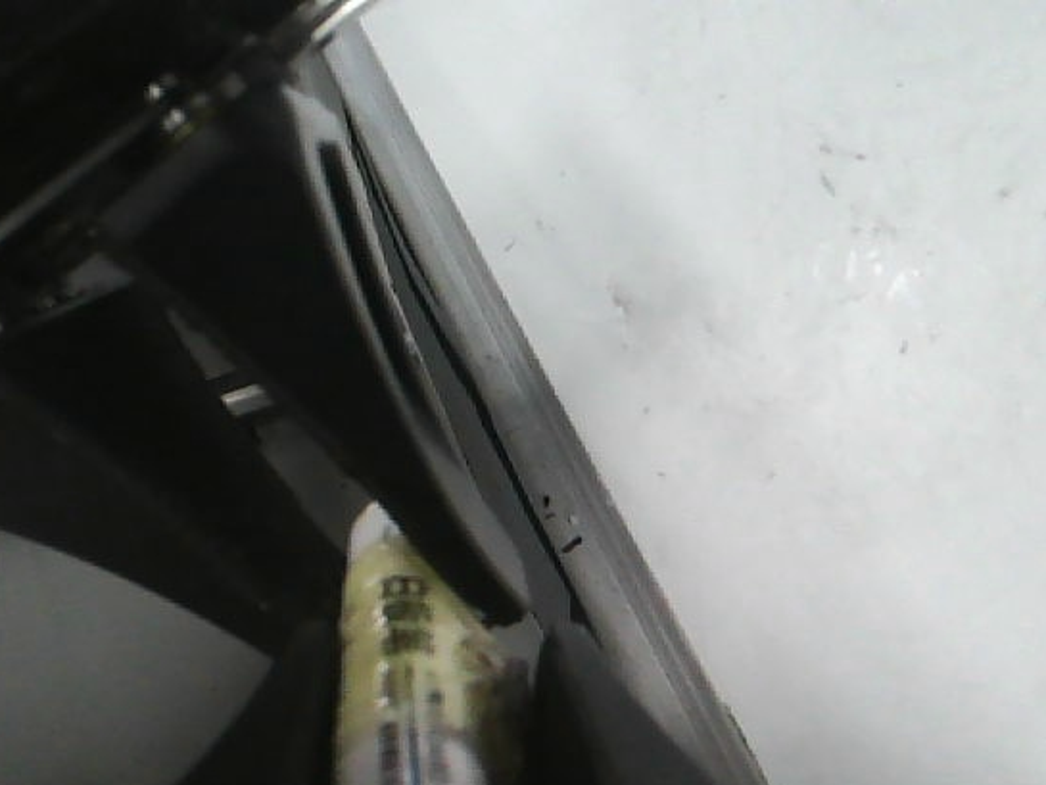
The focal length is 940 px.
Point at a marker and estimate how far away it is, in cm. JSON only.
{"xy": [407, 768], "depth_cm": 8.4}
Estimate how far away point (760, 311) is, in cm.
21.1
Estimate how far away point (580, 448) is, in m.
0.240
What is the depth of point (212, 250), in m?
0.102
